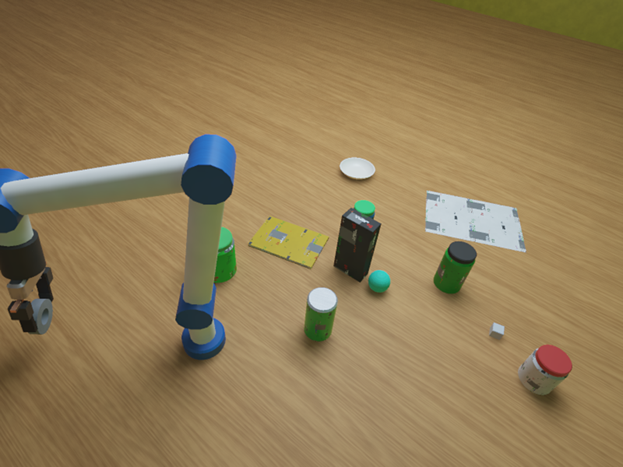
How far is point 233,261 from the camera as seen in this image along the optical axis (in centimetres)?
98.1

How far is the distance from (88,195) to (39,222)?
69.5cm

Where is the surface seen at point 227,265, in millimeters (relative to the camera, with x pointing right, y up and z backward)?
(-206, -77, -963)

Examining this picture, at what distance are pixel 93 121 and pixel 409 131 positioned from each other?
124.3 centimetres

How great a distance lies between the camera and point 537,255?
1159 mm

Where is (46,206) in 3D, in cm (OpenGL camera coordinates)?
(-39.7, 4.0, -59.1)

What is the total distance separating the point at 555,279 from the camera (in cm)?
109.7

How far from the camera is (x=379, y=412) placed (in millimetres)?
797

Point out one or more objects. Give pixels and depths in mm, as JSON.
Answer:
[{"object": "jar", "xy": [544, 369], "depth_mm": 799}, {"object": "bowl", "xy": [357, 168], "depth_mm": 1406}, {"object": "book", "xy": [289, 242], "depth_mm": 1110}, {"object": "block", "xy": [496, 331], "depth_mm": 929}]

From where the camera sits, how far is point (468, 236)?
3.928 feet

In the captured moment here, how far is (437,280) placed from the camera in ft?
3.370

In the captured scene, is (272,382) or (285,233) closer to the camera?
(272,382)

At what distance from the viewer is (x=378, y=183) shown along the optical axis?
53.48 inches

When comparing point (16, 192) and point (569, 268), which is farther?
point (569, 268)

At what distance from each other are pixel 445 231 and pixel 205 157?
87.9 centimetres

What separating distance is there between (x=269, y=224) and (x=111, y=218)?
0.456 m

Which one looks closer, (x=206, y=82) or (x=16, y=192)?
(x=16, y=192)

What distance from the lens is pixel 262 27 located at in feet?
7.975
